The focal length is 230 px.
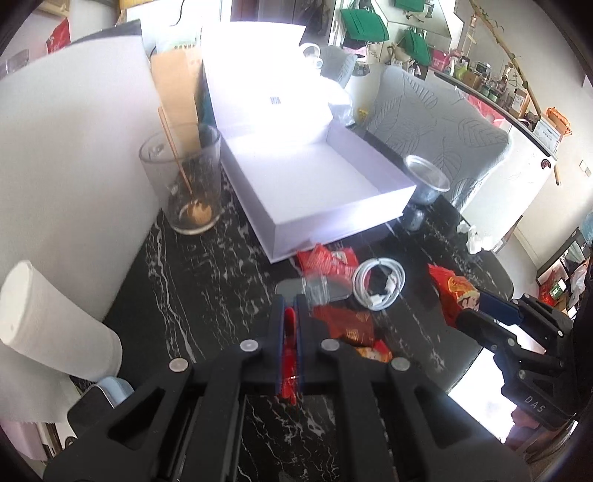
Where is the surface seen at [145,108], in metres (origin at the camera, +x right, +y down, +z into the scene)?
(-0.197, -0.179, 0.228)

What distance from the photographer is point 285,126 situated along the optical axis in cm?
37.1

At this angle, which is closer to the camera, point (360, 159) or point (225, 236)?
point (225, 236)

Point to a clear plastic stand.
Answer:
[315, 289]

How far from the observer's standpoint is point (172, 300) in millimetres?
204

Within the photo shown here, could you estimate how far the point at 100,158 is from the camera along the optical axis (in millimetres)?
159

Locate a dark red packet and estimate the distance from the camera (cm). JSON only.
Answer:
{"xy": [345, 323], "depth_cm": 19.0}

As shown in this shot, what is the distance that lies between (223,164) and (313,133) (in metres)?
0.185

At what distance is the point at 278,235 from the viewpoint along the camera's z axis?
0.715 ft

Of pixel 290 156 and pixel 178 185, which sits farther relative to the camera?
pixel 290 156

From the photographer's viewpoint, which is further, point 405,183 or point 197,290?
point 405,183

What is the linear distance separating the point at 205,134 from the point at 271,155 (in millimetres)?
168

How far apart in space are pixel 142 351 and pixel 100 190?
0.162 metres

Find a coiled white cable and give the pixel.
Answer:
[378, 286]

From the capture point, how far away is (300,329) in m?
0.086

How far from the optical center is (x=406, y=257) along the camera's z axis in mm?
273

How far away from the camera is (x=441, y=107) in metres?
0.454

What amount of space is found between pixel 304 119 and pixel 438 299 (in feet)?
1.192

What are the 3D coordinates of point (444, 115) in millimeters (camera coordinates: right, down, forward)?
(431, -340, 450)

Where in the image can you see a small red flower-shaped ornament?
(288, 356)

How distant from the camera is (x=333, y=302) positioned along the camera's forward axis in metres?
0.225
